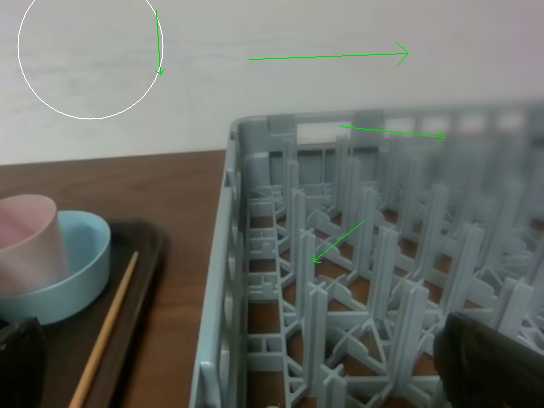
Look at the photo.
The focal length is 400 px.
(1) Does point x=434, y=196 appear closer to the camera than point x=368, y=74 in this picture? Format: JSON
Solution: {"answer": true}
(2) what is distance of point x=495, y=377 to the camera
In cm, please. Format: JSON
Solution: {"answer_cm": 8.0}
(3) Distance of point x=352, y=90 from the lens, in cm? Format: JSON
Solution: {"answer_cm": 58.0}
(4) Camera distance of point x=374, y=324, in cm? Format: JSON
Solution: {"answer_cm": 29.4}
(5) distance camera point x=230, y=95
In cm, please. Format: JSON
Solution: {"answer_cm": 57.2}
